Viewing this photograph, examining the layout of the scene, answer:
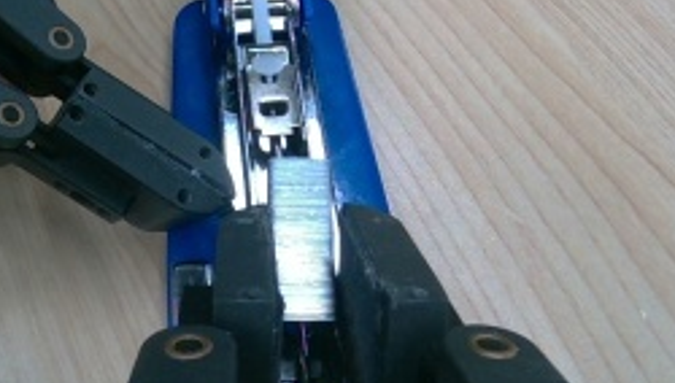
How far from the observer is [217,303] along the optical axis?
70 mm

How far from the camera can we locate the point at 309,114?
0.138m

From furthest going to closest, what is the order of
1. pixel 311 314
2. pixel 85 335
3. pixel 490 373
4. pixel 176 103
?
pixel 176 103 → pixel 85 335 → pixel 311 314 → pixel 490 373

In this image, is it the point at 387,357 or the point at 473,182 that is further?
the point at 473,182

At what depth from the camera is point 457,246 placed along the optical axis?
0.159 m

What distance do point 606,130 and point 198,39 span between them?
120 millimetres

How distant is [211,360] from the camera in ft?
0.207

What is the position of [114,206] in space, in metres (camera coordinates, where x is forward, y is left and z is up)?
(0.117, 0.046, -0.003)

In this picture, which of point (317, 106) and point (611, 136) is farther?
point (611, 136)

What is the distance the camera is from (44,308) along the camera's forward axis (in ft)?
0.453

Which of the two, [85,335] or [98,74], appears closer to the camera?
[98,74]

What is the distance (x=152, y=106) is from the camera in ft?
0.387

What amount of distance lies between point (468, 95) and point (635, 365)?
8.4 centimetres

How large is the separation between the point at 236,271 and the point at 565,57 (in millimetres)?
150

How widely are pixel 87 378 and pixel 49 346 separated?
13 millimetres

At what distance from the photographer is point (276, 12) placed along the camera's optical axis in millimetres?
147

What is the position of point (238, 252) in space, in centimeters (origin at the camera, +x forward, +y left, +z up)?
(8.0, 1.4, -0.8)

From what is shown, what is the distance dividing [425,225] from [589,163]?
52 mm

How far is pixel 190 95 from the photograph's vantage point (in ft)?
0.516

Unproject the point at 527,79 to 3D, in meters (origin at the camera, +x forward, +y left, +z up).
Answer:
(0.186, -0.056, 0.033)

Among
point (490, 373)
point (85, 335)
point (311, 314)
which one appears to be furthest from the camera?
point (85, 335)

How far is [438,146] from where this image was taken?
0.172 metres

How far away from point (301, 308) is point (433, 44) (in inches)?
4.70
